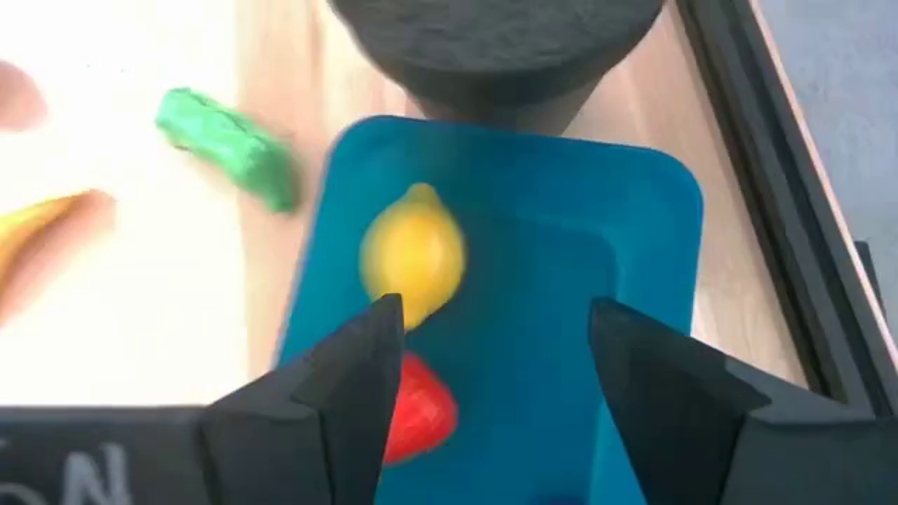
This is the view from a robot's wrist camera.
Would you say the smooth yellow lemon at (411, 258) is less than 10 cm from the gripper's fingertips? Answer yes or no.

Yes

